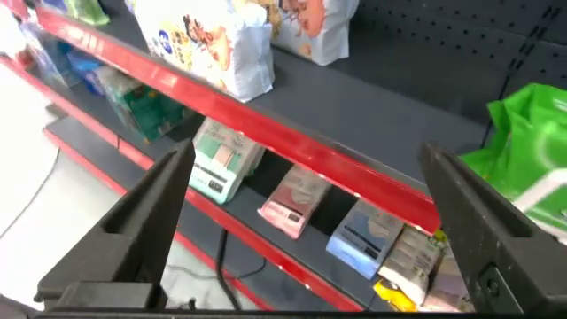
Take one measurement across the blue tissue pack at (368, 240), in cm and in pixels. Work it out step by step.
Real size ≈ 11.7 cm
Edge pixels: (341, 223), (387, 252)
Size in the image = sqrt((387 - 341)^2 + (252 - 223)^2) = 54 px
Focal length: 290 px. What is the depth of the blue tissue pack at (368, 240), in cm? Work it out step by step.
Distance from the camera = focal length * real size / size in the image = 290 * 11.7 / 54 = 62.8 cm
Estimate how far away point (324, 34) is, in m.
0.410
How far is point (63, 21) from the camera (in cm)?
59.9
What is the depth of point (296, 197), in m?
0.740
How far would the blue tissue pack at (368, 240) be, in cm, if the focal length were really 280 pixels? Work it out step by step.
Distance from the camera = focal length * real size / size in the image = 280 * 11.7 / 54 = 60.7 cm
